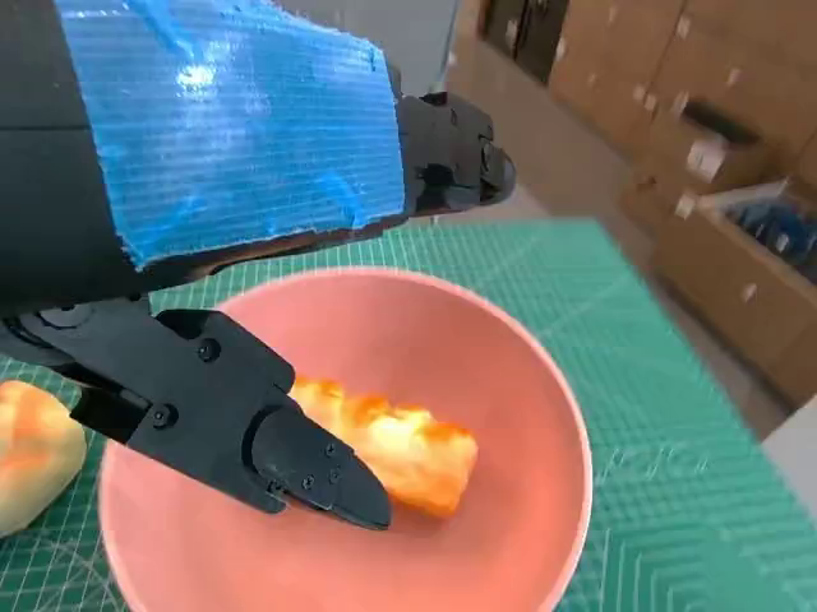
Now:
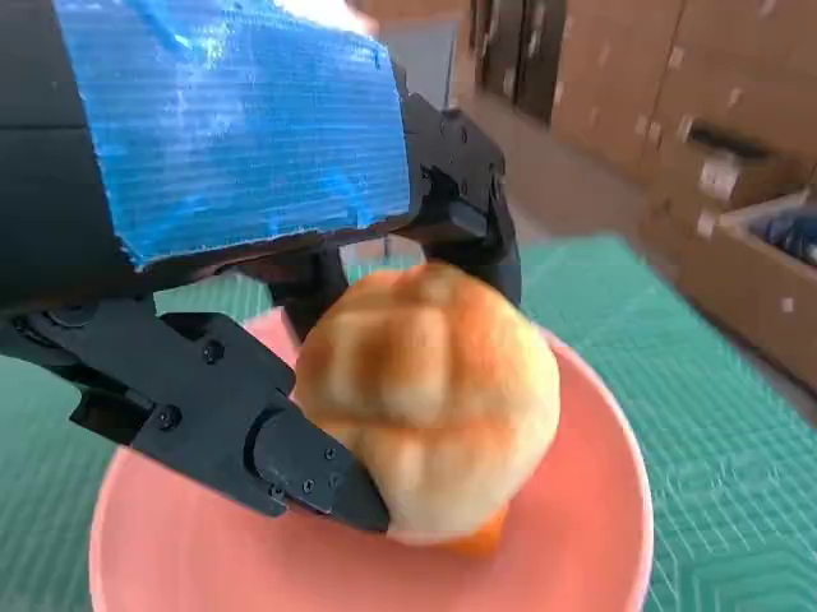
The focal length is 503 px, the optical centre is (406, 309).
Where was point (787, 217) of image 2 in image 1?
[763, 205]
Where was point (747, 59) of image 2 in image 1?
[751, 39]
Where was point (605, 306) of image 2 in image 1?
[578, 292]
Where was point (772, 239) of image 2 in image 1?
[746, 225]
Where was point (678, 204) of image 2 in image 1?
[662, 181]
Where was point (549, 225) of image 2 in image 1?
[535, 188]
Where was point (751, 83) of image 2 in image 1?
[750, 65]
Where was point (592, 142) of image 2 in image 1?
[588, 107]
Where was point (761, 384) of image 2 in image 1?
[707, 379]
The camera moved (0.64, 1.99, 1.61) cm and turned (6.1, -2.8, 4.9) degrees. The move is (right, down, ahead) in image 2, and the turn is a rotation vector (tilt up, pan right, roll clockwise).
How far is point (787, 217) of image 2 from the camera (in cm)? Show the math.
Same point in image 1: (763, 205)
Lens distortion: small
Corrected for the turn = (763, 205) rotated by (-6.1, 2.8, -4.9) degrees = (785, 226)
Shift in y = 226 - 217 = 9 px, too small to triangulate
Estimated depth ≈ 128.4 cm
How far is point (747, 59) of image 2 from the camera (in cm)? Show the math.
Same point in image 1: (751, 39)
Lens distortion: small
Corrected for the turn = (751, 39) rotated by (-6.1, 2.8, -4.9) degrees = (747, 69)
Shift in y = 69 - 59 = 10 px
Pixels from centre = 69 - 309 = -240 px
Depth = (focal length · move down - pixels from centre · move ahead) / shift = (503 · 1.99 - (-240) · 1.61) / 10 = (1000.97 - (-386.4)) / 10 = 1387.37 / 10 = 138.7 cm
